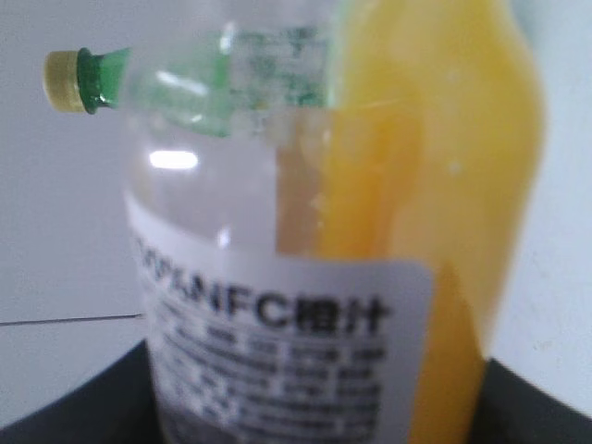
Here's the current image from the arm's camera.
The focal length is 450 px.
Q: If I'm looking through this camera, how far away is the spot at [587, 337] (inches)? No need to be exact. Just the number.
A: 7
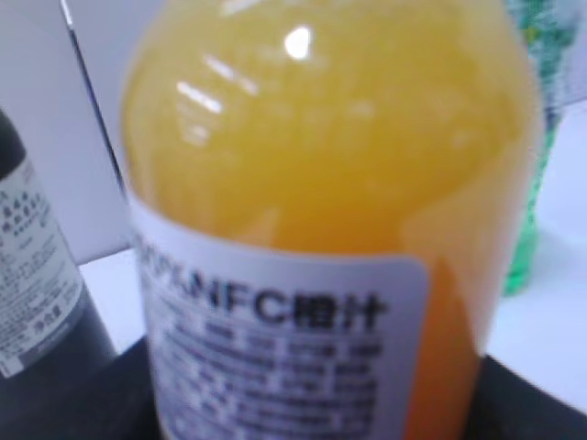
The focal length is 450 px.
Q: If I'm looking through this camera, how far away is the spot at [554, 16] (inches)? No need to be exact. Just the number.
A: 7
